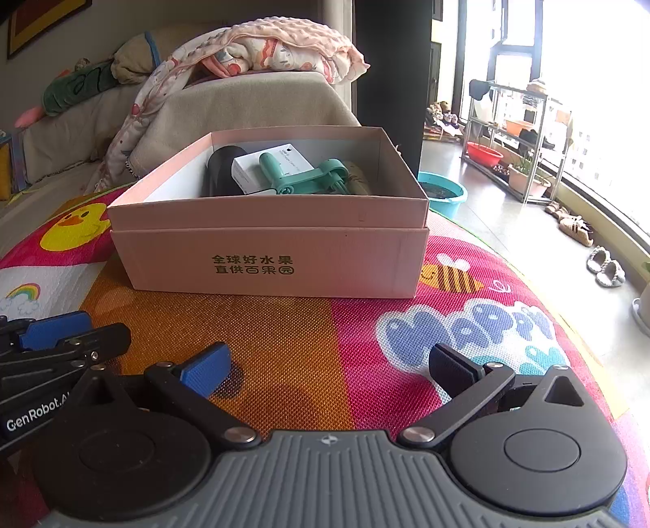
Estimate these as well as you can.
> Which is closer to where the photo was taken from, the play mat at <366, 325> or the spot at pixel <94, 245>?
the play mat at <366, 325>
> Distance of the black cylinder at <222, 171> relative to the spot at pixel <76, 267>? Use m.
roughly 0.175m
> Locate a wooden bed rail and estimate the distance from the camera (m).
not in this picture
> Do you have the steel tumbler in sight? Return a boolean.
false
> What's the distance to the metal rack from the camera position? Use m.
roughly 1.620m
